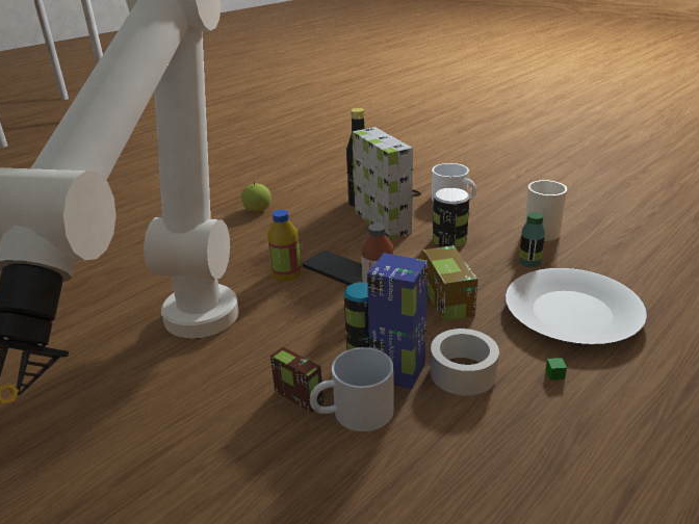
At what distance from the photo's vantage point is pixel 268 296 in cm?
119.3

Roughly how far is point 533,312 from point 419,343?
27.2 cm

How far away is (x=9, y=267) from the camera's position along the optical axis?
0.669 meters

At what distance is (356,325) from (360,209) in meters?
0.551

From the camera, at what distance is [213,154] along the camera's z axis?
1874mm

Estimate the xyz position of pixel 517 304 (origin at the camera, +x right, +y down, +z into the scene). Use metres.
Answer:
(0.299, 0.075, 1.111)

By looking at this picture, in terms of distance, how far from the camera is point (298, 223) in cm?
145.8

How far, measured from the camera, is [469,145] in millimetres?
1861

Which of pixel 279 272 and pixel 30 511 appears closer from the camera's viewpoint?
pixel 30 511

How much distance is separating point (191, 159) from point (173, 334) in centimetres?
30.9

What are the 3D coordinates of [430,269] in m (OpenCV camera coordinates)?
(0.147, 0.014, 1.139)

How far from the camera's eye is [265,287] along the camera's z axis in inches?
48.12

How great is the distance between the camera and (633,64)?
8.574 ft

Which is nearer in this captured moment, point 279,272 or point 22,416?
point 22,416

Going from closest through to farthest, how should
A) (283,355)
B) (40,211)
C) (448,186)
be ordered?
1. (40,211)
2. (283,355)
3. (448,186)

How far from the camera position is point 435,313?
112.4cm

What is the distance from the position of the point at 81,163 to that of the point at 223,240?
0.368 m
